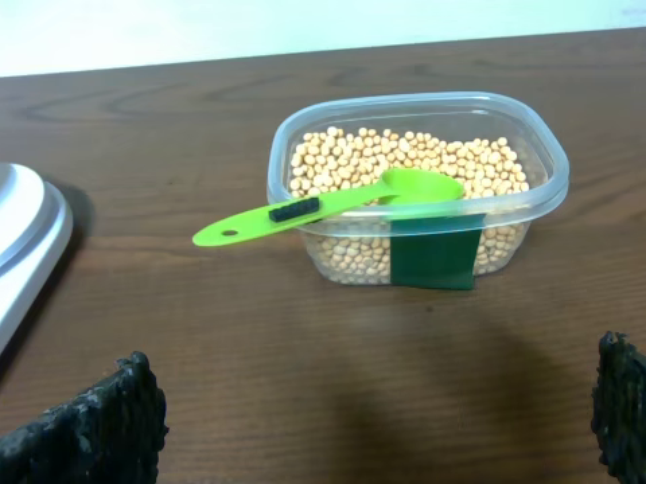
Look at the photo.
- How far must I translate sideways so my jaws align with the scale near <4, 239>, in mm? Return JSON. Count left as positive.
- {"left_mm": 219}
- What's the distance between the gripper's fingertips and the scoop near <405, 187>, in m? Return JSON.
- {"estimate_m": 0.154}
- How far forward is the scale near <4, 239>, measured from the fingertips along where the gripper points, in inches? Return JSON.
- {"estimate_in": 6.4}
